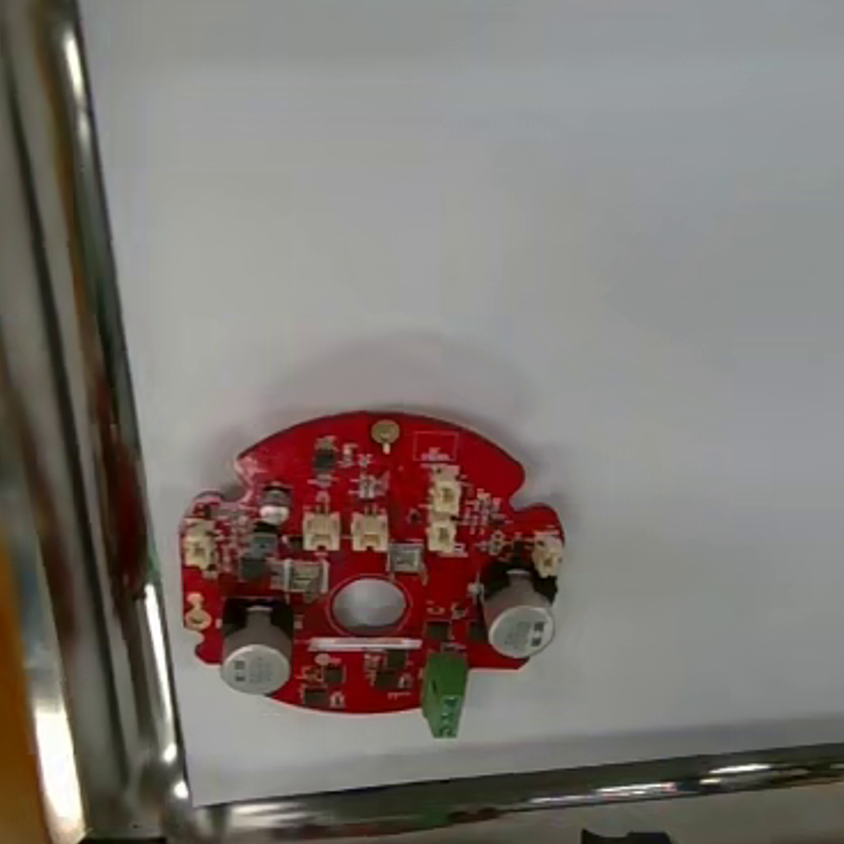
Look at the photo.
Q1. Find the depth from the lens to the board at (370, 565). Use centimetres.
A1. 21.6 cm

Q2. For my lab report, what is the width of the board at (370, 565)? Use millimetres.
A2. 88 mm

